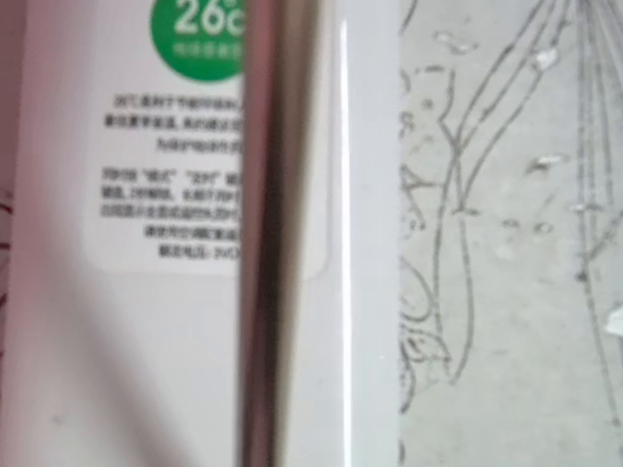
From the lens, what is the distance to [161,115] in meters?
0.087

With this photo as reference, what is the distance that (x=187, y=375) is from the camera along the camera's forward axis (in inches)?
3.17

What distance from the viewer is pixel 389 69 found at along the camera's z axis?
9.6 cm

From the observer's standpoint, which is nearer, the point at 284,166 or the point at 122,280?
the point at 284,166

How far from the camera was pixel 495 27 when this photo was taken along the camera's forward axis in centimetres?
11.8

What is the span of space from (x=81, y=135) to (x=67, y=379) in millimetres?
30

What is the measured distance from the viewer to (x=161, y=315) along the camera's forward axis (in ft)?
0.267

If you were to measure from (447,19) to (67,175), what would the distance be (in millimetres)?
68

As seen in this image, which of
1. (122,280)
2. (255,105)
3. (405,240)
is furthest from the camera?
(405,240)

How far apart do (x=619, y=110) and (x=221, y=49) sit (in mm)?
67

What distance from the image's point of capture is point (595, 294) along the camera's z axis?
112 mm

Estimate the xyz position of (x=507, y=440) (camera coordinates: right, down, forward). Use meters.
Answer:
(0.029, 0.031, 0.105)

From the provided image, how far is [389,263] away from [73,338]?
4.2cm

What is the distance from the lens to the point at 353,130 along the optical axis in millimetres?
91

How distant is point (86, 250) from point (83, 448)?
0.94 inches

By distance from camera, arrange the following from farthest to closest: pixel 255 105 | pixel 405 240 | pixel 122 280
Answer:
1. pixel 405 240
2. pixel 122 280
3. pixel 255 105

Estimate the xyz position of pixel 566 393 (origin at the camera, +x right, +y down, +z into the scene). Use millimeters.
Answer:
(38, 24, 108)

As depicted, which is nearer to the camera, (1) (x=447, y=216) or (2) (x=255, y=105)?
(2) (x=255, y=105)

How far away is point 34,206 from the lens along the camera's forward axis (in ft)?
0.268

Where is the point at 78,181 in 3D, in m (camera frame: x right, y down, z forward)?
(-0.031, -0.006, 0.083)

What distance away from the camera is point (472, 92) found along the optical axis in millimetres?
115

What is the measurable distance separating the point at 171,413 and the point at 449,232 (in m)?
0.054
